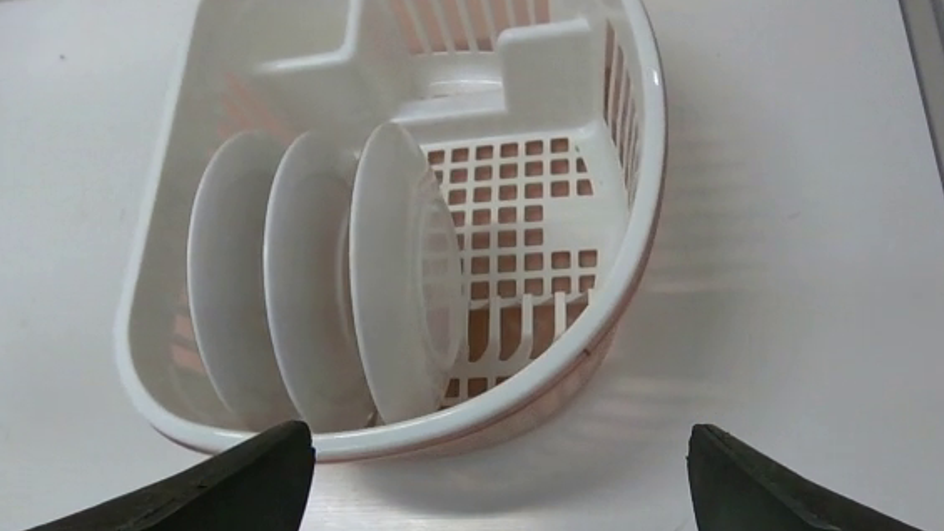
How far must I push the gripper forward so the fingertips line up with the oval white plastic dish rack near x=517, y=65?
41.1 centimetres
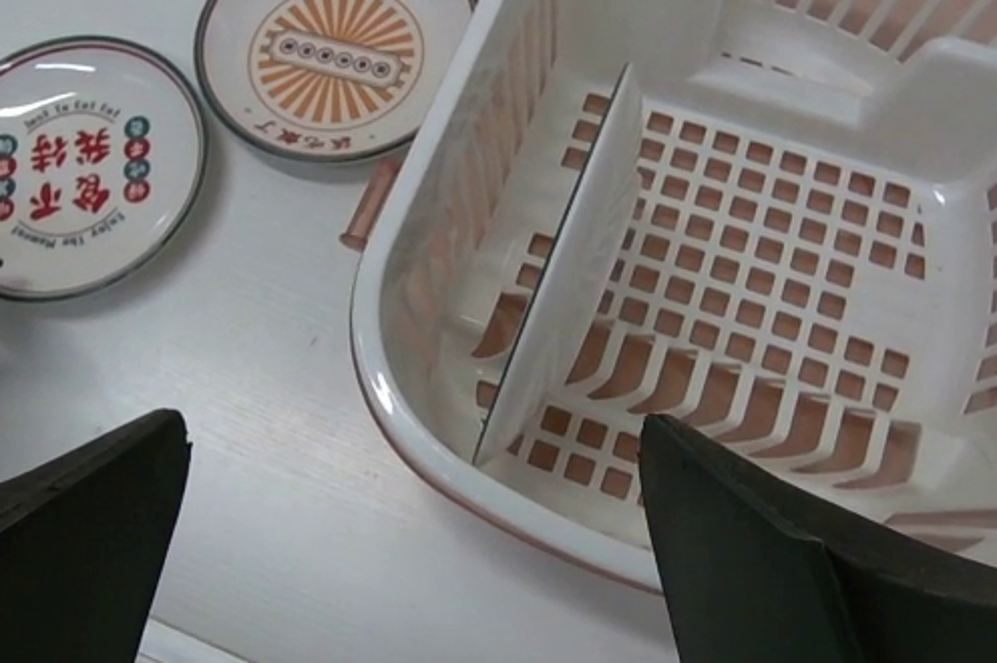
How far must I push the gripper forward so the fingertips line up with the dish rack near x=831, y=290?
24.2 centimetres
